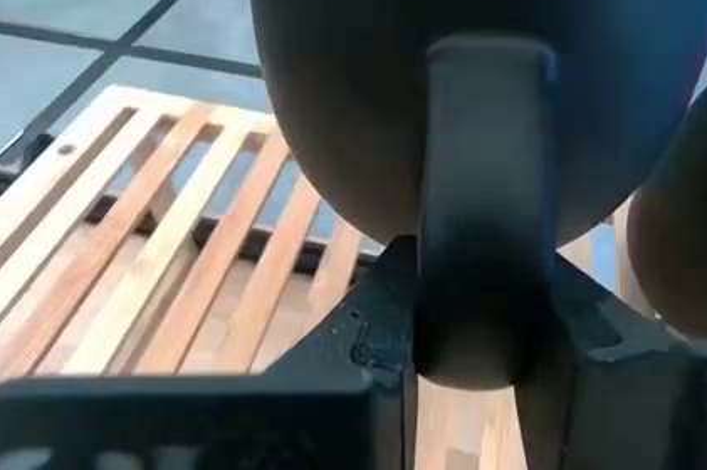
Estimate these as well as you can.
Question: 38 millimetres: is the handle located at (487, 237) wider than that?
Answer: No

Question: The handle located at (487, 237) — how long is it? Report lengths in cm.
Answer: Around 5.2 centimetres

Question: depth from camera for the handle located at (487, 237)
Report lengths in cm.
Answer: Around 7.1 centimetres

